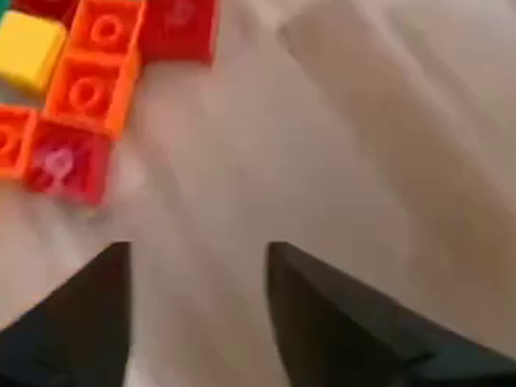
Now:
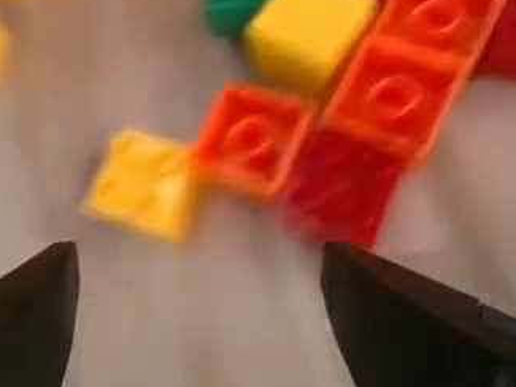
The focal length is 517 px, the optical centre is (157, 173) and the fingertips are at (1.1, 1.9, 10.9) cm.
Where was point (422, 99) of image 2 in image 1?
[104, 89]
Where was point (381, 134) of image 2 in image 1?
[81, 119]
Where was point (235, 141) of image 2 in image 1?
out of view
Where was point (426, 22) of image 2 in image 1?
[99, 35]
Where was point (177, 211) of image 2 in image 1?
out of view
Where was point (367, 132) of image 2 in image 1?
[72, 120]
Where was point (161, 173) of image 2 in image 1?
out of view
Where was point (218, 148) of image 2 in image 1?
out of view
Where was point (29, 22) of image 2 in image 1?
out of view
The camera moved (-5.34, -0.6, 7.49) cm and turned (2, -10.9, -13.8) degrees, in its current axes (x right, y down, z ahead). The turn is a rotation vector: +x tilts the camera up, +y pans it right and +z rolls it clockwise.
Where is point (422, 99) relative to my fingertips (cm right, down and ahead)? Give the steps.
Same point in image 1: (104, 89)
Lens distortion: small
Corrected for the turn = (104, 89) rotated by (-2, 10.9, 13.8) degrees = (221, 109)
Parallax in x = 221 - 422 = -201 px
Pixels from centre = 221 - 157 = 64 px
Depth = (focal length × move right - pixels from centre × move ahead) / parallax = (517 × (-5.34) - 64 × 7.49) / (-201) = (-2760.78 - 479.36) / (-201) = -3240.14 / (-201) = 16.1 cm
Right of the camera = (x - centre x) × depth / focal length = (422 - 157) × 16.1 / 517 = 8.3 cm
Down from the camera = (y - centre y) × depth / focal length = (99 - 173) × 16.1 / 517 = -2.3 cm
Offset = (right, down, depth) - fingertips = (8.3, -2.3, 16.1) - (1.1, 1.9, 10.9) = (7.2, -4.2, 5.2) cm
Between the fingers? no
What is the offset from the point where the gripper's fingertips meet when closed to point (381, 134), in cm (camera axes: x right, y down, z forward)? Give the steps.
Same point in image 1: (81, 119)
Lens distortion: small
Corrected for the turn = (81, 119) rotated by (-2, 10.9, 13.8) degrees = (192, 133)
Parallax in x = 192 - 381 = -189 px
Pixels from centre = 192 - 157 = 35 px
Depth = (focal length × move right - pixels from centre × move ahead) / parallax = (517 × (-5.34) - 35 × 7.49) / (-189) = (-2760.78 - 262.15) / (-189) = -3022.93 / (-189) = 16.0 cm
Right of the camera = (x - centre x) × depth / focal length = (381 - 157) × 16.0 / 517 = 6.9 cm
Down from the camera = (y - centre y) × depth / focal length = (134 - 173) × 16.0 / 517 = -1.2 cm
Offset = (right, down, depth) - fingertips = (6.9, -1.2, 16.0) - (1.1, 1.9, 10.9) = (5.8, -3.1, 5.1) cm
Between the fingers? no
